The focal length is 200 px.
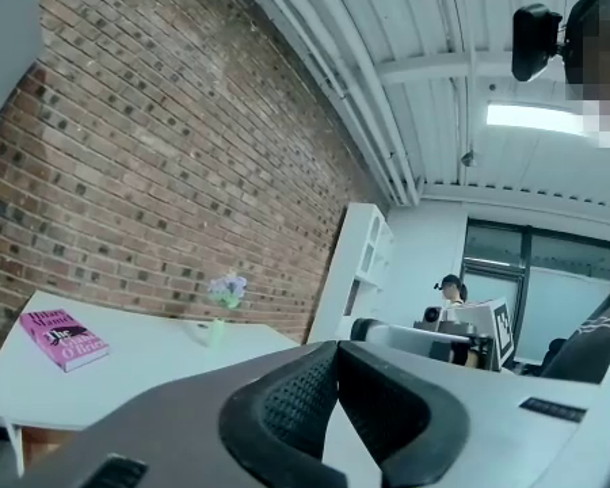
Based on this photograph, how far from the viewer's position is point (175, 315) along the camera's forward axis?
97.1 centimetres

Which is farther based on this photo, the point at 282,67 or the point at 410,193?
the point at 410,193

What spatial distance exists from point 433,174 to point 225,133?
2861 millimetres

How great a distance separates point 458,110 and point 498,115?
0.588 meters

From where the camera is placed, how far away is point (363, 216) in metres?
1.898

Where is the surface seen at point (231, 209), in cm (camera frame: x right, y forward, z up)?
(-42.4, 115.3, 19.6)

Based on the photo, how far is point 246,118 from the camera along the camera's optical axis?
1.101 m

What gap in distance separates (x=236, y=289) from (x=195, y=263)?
34.2 centimetres

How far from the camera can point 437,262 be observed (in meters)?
2.493

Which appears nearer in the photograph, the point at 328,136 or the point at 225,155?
the point at 225,155

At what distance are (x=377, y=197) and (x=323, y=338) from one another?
204.7 cm

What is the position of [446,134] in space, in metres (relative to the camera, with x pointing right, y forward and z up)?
(1.576, 1.833, 1.272)

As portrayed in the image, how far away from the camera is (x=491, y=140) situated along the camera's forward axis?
155.5 centimetres

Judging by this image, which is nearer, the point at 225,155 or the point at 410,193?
the point at 225,155

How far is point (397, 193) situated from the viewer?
282.9 cm

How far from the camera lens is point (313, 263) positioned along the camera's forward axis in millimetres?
1817

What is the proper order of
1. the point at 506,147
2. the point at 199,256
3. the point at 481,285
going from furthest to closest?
the point at 481,285, the point at 506,147, the point at 199,256

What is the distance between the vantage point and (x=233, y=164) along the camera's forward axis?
43.73 inches

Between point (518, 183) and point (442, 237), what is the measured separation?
1.377 m

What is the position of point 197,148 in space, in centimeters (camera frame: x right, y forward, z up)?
(-55.1, 94.1, 47.4)

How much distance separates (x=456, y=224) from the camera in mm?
2529

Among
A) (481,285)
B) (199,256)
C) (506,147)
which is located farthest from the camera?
(481,285)

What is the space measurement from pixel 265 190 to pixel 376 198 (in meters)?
1.911
